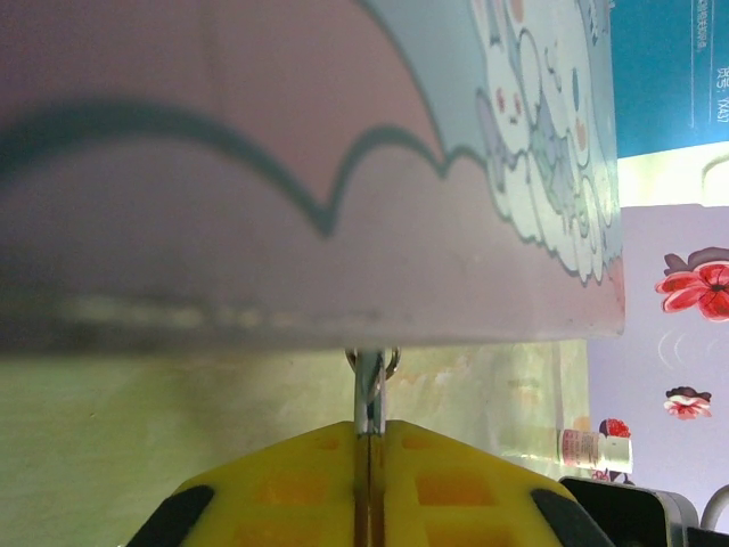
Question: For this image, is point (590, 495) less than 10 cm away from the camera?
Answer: no

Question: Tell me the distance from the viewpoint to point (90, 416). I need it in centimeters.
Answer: about 7.9 cm

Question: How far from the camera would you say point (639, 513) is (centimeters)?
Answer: about 15.4 cm

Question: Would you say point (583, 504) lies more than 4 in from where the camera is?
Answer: yes

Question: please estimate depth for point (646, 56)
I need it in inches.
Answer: about 7.6 in

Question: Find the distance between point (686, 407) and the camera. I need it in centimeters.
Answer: about 51.3 cm

